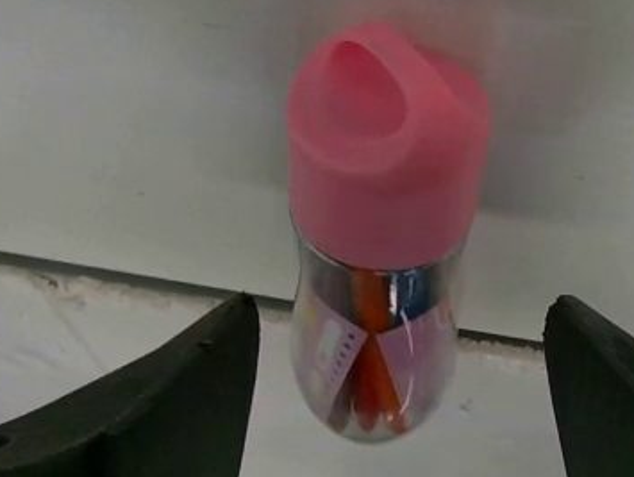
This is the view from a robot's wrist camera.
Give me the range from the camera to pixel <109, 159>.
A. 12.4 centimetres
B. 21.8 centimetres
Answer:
B
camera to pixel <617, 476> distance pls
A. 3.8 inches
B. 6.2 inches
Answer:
A
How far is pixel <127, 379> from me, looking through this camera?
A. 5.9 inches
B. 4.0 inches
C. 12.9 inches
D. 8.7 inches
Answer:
B
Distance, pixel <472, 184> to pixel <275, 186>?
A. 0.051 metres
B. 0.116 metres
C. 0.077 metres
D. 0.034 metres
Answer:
C
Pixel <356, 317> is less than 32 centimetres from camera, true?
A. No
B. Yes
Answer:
B
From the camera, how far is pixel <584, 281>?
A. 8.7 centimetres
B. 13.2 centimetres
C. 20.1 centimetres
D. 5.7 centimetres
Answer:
C
